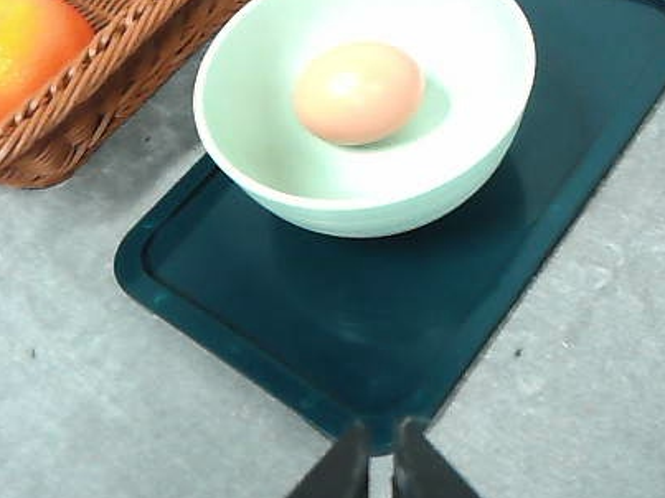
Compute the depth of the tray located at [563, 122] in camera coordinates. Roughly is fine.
33 cm
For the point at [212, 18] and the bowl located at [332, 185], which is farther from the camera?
the point at [212, 18]
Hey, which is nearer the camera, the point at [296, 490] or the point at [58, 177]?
the point at [296, 490]
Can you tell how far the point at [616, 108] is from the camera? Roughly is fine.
33 cm
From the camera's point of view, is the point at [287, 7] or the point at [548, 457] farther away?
the point at [287, 7]
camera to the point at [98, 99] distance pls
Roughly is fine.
36 cm
